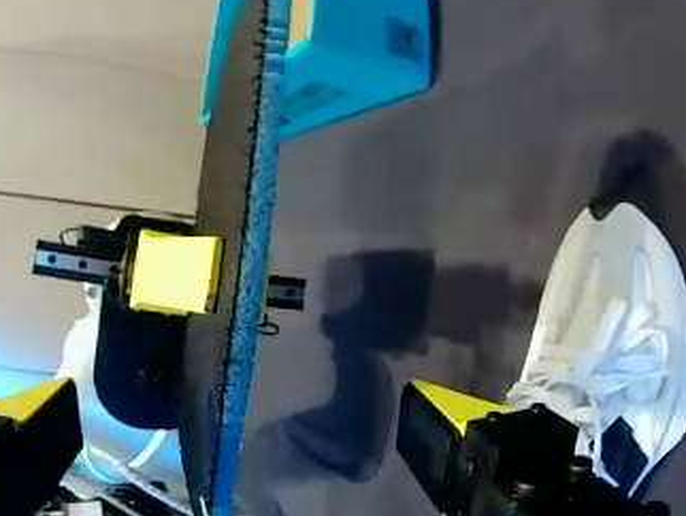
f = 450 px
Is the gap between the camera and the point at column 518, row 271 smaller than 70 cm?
Yes.

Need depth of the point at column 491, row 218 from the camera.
35.8 cm.

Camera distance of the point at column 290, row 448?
60.0 cm.

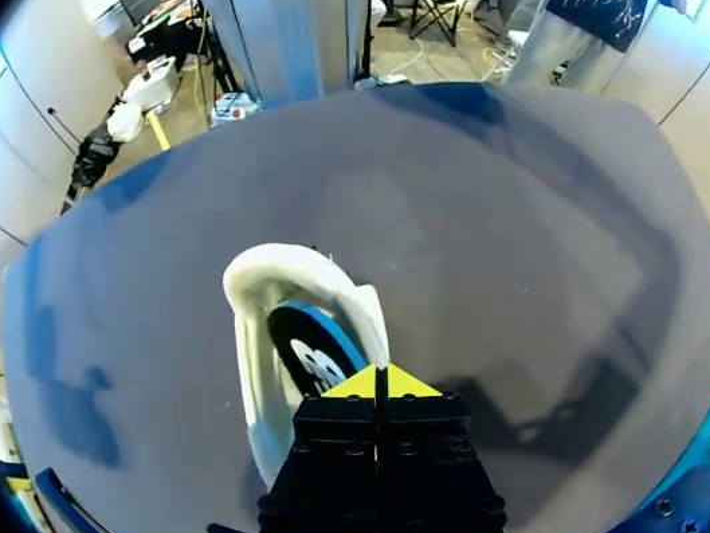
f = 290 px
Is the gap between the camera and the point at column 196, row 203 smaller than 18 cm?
No.

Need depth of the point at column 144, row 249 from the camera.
24.8 cm.

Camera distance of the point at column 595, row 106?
30.3 cm.

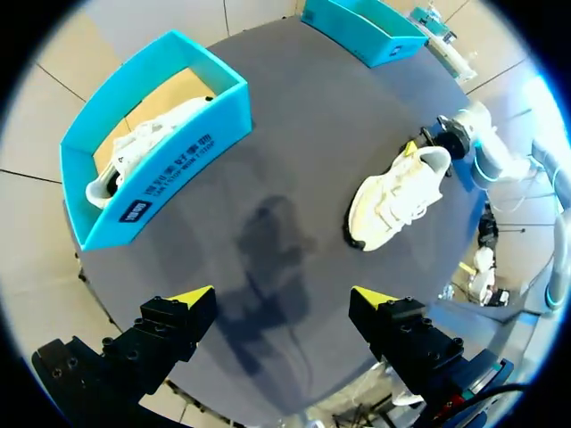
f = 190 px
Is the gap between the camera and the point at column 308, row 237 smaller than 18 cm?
No.

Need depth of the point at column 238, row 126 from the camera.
29.0 cm.

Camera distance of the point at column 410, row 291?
36.8 cm.

